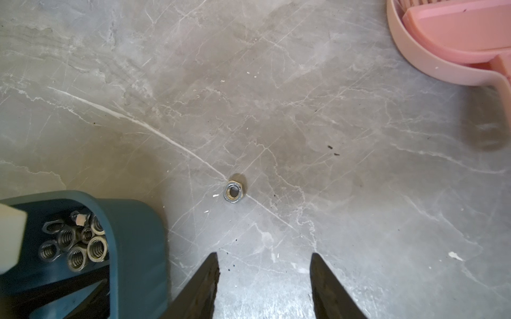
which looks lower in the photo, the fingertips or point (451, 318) Point (451, 318)
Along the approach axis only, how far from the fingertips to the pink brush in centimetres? ~11.5 centimeters
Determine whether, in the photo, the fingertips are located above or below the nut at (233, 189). Below
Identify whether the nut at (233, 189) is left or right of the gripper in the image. Left
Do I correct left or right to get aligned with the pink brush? Right
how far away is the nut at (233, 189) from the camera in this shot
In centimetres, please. ~17.9 centimeters
